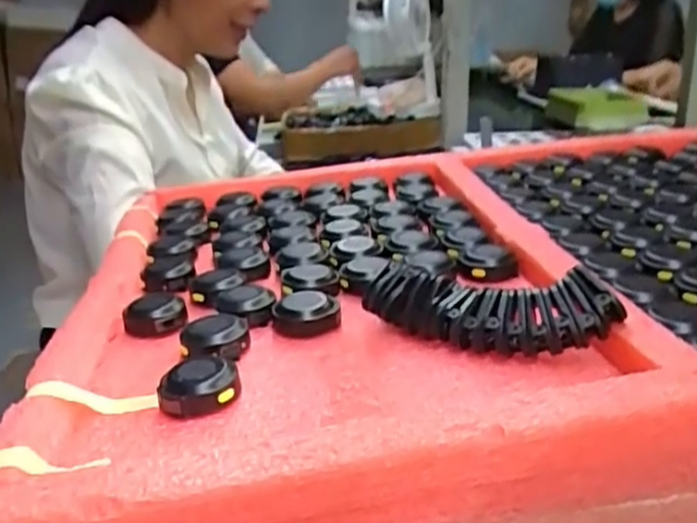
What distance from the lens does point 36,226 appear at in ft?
3.27

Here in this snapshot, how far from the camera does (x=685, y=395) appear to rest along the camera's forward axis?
0.22 meters

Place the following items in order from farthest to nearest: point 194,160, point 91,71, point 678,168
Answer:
point 194,160, point 91,71, point 678,168

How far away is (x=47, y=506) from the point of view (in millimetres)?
198

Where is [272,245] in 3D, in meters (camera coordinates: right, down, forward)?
(-0.044, -0.009, 0.410)

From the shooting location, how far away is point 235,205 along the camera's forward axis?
47.1cm

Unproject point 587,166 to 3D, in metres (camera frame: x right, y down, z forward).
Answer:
(0.168, -0.067, 0.500)

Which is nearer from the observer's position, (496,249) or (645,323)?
(645,323)

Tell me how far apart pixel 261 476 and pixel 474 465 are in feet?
0.21

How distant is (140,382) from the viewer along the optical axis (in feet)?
0.95

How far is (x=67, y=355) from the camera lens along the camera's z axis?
30.1 centimetres

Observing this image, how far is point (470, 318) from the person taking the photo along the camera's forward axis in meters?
0.28

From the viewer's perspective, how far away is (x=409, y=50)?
130.4 centimetres

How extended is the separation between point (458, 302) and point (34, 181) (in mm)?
737

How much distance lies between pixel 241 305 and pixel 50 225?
0.70 metres

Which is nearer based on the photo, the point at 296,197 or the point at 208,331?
the point at 208,331

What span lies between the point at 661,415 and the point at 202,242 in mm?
302

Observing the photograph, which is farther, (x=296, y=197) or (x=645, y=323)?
(x=296, y=197)

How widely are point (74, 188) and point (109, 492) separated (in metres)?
0.60

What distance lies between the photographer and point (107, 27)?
790 mm

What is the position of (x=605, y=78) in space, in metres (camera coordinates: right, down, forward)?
(0.613, -0.437, 1.692)

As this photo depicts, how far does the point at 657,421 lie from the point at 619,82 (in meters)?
1.67

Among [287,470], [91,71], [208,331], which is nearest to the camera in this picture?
[287,470]
